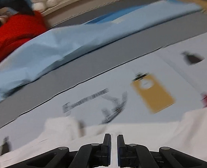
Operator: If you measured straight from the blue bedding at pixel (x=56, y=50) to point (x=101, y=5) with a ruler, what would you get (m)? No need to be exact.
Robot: ~0.71m
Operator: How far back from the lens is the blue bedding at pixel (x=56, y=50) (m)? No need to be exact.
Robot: ~0.53m
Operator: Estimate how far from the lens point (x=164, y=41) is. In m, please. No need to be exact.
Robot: ~0.46m
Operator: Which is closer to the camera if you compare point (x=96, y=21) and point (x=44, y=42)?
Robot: point (x=44, y=42)
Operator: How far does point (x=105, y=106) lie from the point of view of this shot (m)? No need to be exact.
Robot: ~0.34m
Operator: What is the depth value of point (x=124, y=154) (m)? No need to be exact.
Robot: ~0.09m
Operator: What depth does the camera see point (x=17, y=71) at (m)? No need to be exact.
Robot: ~0.55m
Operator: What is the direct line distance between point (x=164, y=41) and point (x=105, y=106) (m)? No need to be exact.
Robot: ~0.31m
